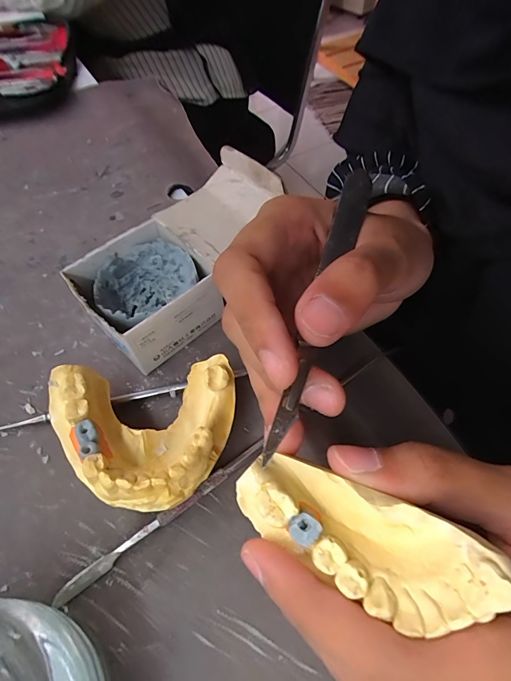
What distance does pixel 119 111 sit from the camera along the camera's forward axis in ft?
1.04

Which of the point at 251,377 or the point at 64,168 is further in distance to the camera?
the point at 64,168

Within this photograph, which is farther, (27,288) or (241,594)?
(27,288)

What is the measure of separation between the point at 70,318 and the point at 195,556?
139 mm

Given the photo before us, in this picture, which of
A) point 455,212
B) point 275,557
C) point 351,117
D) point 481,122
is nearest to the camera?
point 275,557

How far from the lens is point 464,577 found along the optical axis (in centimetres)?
8.0

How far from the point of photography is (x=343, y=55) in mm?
1759

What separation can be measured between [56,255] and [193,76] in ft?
2.12

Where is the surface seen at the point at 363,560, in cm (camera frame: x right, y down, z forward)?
(2.7, 5.5, 9.4)

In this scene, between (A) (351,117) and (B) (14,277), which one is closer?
(B) (14,277)

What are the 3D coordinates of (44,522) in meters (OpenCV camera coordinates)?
(-0.084, 0.073, 0.149)

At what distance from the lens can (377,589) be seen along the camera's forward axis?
0.09 meters

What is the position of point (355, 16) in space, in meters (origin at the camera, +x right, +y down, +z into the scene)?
(0.523, -1.699, 1.950)

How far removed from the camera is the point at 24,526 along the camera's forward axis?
148 millimetres

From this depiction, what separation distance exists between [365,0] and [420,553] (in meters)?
2.71

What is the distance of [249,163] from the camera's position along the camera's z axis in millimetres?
188

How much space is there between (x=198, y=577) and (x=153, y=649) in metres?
0.03

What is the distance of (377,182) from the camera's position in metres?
0.23

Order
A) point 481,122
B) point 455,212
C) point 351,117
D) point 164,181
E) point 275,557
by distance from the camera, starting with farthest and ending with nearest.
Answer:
1. point 351,117
2. point 164,181
3. point 455,212
4. point 481,122
5. point 275,557

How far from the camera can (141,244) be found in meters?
0.19

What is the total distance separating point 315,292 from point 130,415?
10.7 centimetres

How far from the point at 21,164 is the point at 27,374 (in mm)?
186

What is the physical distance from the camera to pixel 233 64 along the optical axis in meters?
0.74
